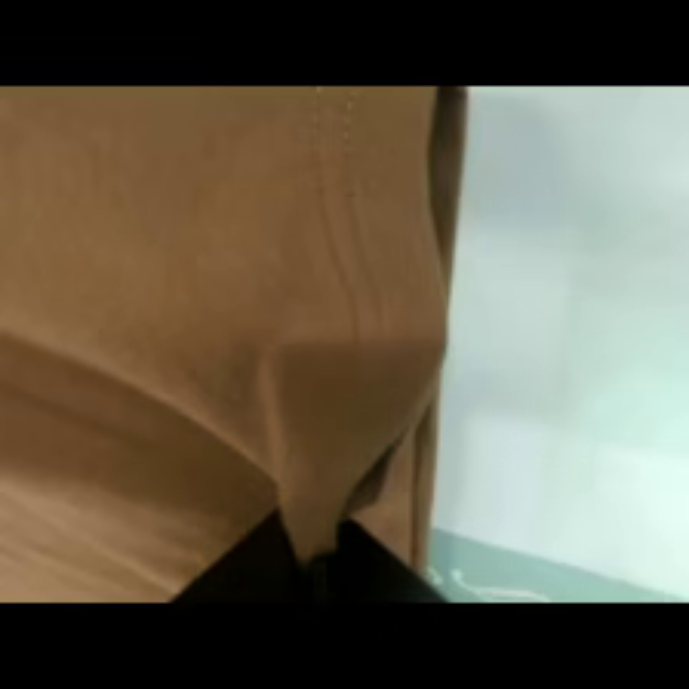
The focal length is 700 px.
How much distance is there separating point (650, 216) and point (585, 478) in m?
0.07

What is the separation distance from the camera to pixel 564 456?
18.1cm

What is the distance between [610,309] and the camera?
15.3 cm

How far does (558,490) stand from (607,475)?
0.046 feet

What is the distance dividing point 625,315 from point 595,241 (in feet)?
0.06

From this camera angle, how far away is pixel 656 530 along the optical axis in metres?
0.18

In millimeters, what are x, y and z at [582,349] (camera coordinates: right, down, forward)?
(65, -8, 162)

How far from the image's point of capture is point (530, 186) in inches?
5.75

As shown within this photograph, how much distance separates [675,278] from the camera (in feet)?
0.47

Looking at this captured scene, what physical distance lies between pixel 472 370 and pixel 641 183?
2.33 inches

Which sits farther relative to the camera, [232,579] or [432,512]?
[432,512]

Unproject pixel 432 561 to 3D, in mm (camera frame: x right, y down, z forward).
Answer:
(42, 56, 222)

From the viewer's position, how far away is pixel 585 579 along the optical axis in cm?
19.9

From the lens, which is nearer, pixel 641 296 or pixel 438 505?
pixel 641 296

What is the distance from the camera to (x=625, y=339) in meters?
0.16

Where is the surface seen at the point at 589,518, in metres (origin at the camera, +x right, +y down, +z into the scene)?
(0.078, 0.036, 0.189)

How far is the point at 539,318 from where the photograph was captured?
162mm

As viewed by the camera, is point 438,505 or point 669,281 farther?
point 438,505

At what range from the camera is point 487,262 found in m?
0.16

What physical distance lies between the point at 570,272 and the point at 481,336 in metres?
0.03
